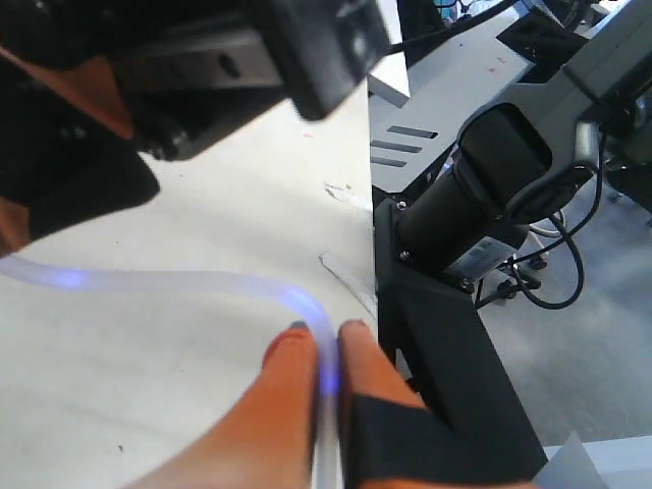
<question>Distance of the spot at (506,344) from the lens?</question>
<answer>Around 1670 millimetres.</answer>
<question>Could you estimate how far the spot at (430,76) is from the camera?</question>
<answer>Around 1343 millimetres.</answer>
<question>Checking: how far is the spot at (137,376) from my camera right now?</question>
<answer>Around 288 millimetres.</answer>
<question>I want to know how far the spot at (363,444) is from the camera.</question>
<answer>Around 69 millimetres.</answer>
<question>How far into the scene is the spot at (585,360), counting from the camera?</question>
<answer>Around 1834 millimetres.</answer>
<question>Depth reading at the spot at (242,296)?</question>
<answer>Around 362 millimetres.</answer>
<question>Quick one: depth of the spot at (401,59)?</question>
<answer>Around 832 millimetres.</answer>
